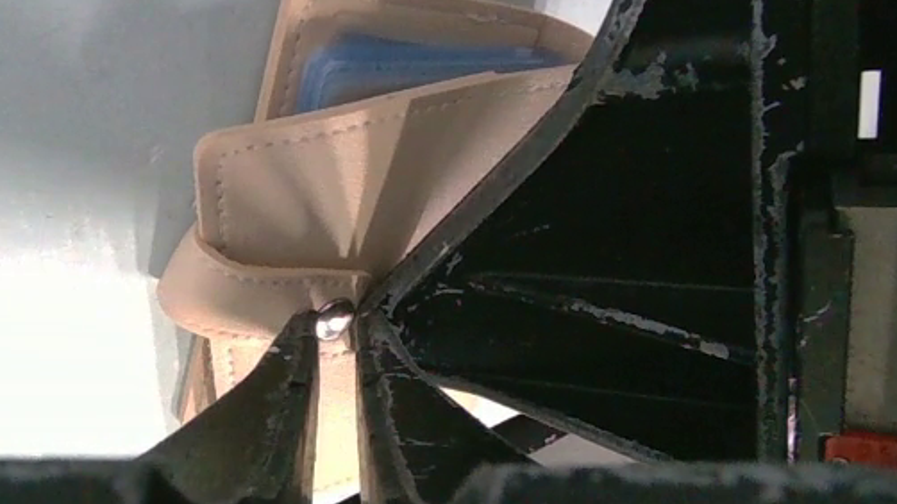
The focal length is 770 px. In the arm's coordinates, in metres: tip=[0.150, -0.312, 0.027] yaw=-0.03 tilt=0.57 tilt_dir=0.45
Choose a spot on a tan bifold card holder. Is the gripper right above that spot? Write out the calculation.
Tan bifold card holder: pixel (331, 183)
Spot straight below the gripper: (288, 273)
Offset right in the image ≈ 0.003 m
Offset up in the image ≈ 0.029 m
Image right, in the arm's axes = (cos(yaw), sin(yaw)) = (cos(-0.03), sin(-0.03)) = (1.000, -0.030)
Image up, in the arm's axes = (-sin(yaw), cos(yaw)) = (0.030, 1.000)
Move = offset right * image right + offset up * image up = 0.003 * (1.000, -0.030) + 0.029 * (0.030, 1.000) = (0.004, 0.029) m
Target = tip + move = (0.150, -0.312) + (0.004, 0.029) = (0.154, -0.283) m
Distance to move = sqrt(0.004^2 + 0.029^2) = 0.029 m
Lined up (within 0.02 m)? 0.029 >= 0.02, so no
